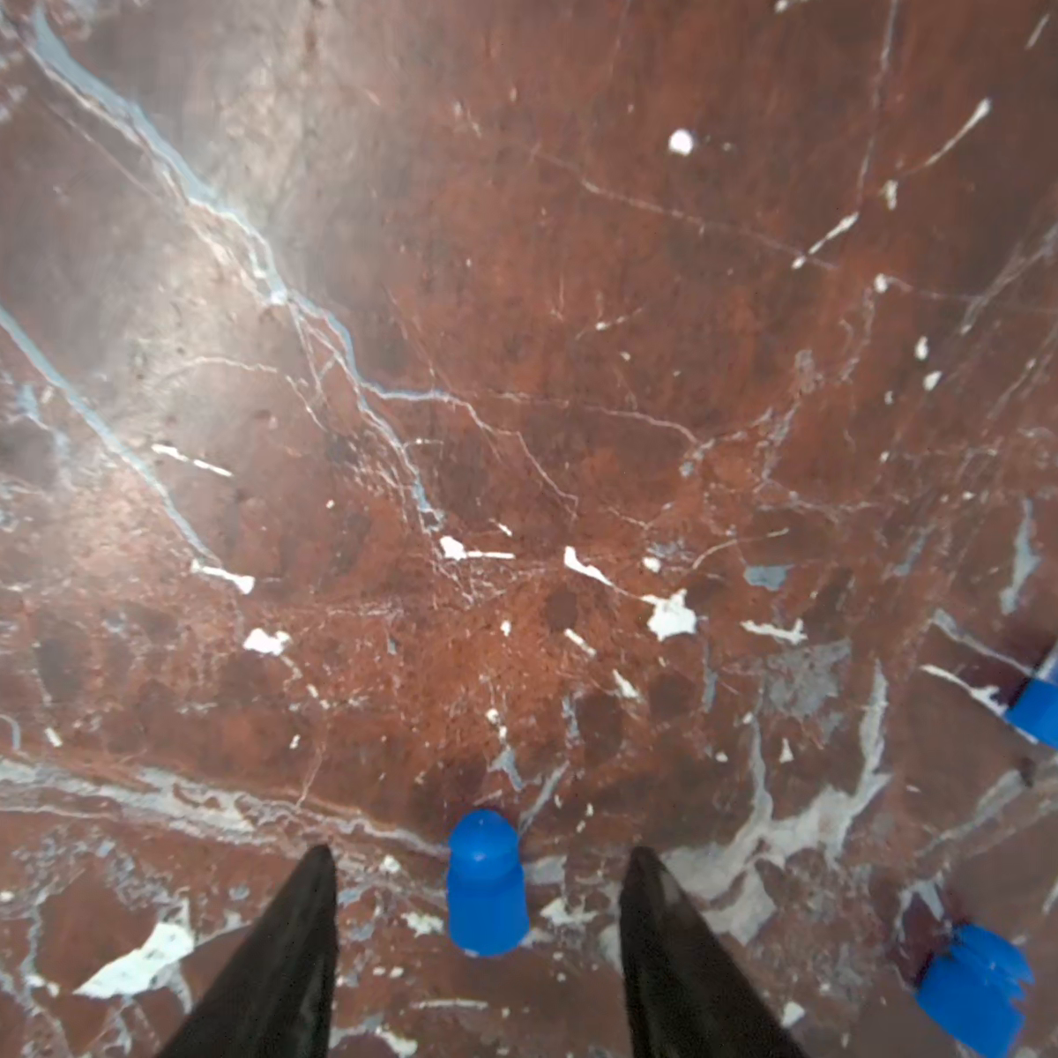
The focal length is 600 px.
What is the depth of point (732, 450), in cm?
11.7
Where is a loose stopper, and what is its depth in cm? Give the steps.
Location: (484, 892)
Endpoints: (446, 884), (524, 880)
Size in pixels = √((524 − 446)² + (884 − 880)²) = 78 px
Actual size ≈ 1.6 cm
Distance from the camera = focal length × actual size ÷ size in pixels = 600 × 1.6 ÷ 78 = 12.3 cm
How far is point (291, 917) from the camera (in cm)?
7.8
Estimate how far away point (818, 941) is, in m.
0.13
